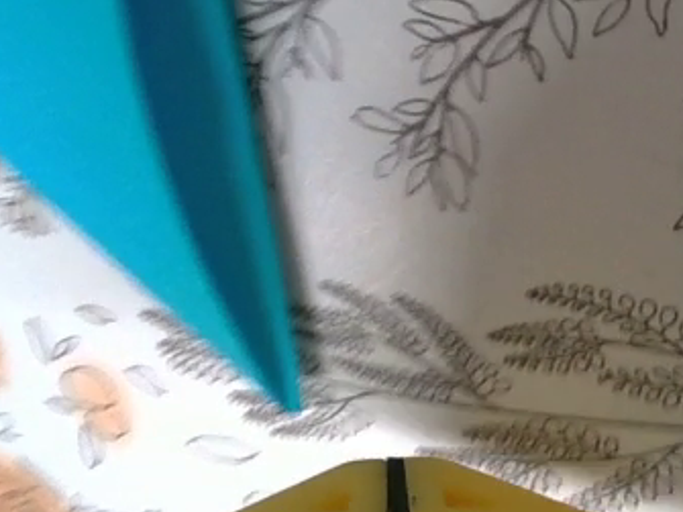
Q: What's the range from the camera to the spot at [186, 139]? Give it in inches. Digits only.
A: 3.7
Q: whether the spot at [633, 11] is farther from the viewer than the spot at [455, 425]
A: No.
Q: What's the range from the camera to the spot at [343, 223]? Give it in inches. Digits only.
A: 3.7
